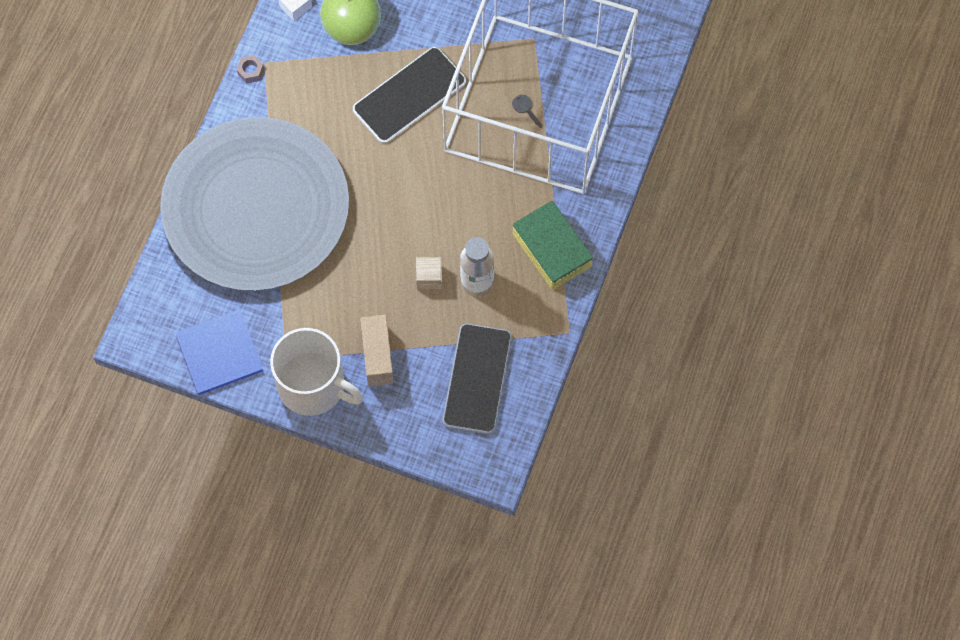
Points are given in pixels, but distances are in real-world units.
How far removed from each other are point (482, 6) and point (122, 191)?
98.8 centimetres

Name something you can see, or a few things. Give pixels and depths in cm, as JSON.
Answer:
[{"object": "nut", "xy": [250, 62], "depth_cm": 293.3}, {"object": "tile", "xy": [219, 352], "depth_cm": 278.9}]

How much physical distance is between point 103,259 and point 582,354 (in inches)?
31.56

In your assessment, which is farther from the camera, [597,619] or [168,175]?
[597,619]

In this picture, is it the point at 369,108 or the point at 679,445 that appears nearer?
the point at 369,108

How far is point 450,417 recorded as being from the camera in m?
2.76

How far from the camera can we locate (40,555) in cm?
336.7

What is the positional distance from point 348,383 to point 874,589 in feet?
3.50

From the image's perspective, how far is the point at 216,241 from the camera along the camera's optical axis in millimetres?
2847

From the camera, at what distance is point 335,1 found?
289.2 centimetres

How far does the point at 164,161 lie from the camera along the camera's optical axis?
359.8cm

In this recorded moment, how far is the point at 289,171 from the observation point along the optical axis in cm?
288.1

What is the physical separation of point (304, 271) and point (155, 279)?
19.9cm

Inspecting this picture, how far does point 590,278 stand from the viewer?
283.3cm

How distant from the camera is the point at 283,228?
9.360ft

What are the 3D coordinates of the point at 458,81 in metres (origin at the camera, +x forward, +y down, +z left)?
(2.810, -0.311, 0.028)

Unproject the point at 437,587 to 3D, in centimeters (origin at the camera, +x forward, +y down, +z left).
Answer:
(334.8, 41.6, 6.6)
